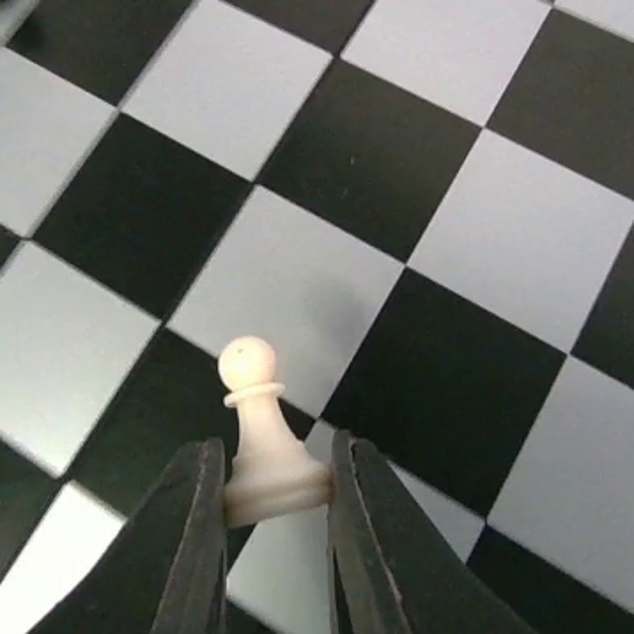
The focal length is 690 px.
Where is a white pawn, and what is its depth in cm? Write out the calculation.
Pixel: (277, 480)
Edges: (270, 346), (279, 514)
Span in pixels = sqrt((279 - 270)**2 + (514 - 346)**2) = 168 px
True span ~ 2.2 cm
Distance from the camera = focal length * true span / span in pixels = 690 * 2.2 / 168 = 9.0 cm
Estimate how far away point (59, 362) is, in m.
0.126
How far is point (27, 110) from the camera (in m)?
0.141
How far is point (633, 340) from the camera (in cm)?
11.9
